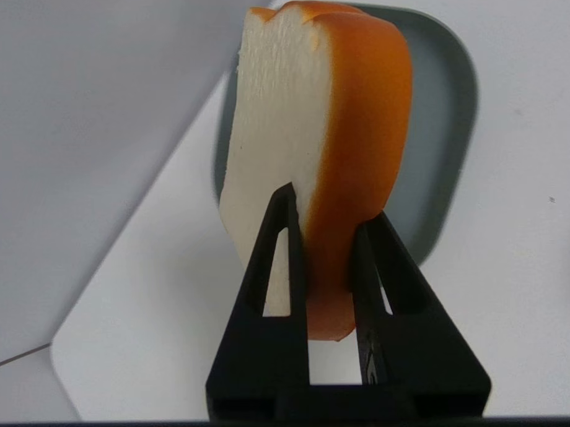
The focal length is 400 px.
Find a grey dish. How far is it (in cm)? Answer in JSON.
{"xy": [445, 76], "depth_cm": 19.2}
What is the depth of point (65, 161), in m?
0.27
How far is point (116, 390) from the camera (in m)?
0.36
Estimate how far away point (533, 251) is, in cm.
18.3
